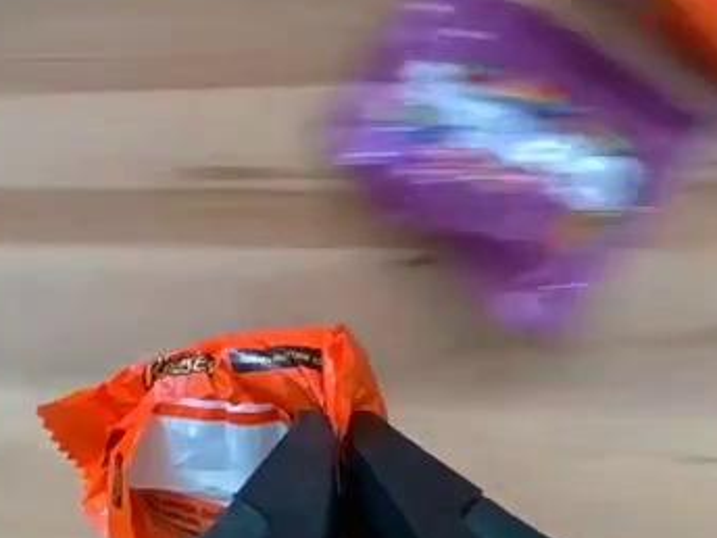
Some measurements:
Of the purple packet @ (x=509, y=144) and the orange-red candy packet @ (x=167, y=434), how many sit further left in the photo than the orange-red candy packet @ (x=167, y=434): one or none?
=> None.
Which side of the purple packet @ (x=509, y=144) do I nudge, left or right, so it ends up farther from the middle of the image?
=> Left.
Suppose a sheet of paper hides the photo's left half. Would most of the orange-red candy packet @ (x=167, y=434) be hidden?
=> Yes.
